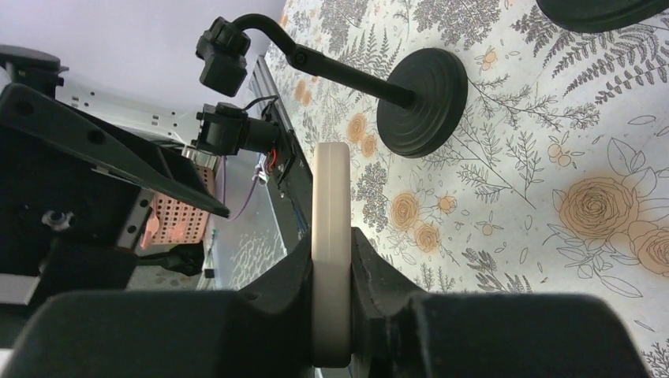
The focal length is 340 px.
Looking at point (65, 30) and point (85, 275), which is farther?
point (65, 30)

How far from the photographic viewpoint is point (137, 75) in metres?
0.79

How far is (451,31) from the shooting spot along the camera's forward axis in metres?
0.34

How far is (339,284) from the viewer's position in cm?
10.0

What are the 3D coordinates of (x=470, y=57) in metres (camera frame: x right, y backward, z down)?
(0.123, -0.313, -0.125)

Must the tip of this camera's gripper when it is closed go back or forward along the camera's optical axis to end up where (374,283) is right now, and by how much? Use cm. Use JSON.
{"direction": "back", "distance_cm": 6.5}

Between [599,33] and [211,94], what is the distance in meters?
0.83

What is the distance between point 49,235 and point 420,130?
0.30 m

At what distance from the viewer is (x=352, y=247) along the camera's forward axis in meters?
0.12

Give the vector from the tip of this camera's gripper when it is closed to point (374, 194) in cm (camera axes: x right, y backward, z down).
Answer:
(4.4, -25.4, -1.7)

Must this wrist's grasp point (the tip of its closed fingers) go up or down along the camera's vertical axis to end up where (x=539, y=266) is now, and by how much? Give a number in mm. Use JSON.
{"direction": "down", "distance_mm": 34}

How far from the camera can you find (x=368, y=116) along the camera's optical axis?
0.43 metres

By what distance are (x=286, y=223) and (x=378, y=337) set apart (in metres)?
0.54

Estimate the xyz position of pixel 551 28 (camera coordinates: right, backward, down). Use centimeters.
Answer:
(16.1, -25.4, -12.4)

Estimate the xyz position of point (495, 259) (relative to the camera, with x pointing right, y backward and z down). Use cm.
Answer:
(12.4, -26.8, 5.3)

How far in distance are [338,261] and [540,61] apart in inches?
9.88

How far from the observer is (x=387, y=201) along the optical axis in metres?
0.38

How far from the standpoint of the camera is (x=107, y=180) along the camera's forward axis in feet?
0.73

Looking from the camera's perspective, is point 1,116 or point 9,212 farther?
point 9,212

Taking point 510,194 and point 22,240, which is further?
point 510,194

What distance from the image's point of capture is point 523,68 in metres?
0.27

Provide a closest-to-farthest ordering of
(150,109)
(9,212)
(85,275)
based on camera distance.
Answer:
(9,212) < (85,275) < (150,109)

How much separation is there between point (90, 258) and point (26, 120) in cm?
9.2

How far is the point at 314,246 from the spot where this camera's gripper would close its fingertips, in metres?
0.05

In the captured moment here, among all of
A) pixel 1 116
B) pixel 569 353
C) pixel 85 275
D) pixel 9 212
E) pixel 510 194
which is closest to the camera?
pixel 569 353

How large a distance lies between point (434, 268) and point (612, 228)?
0.14m

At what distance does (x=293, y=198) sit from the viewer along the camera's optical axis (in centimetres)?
57.5
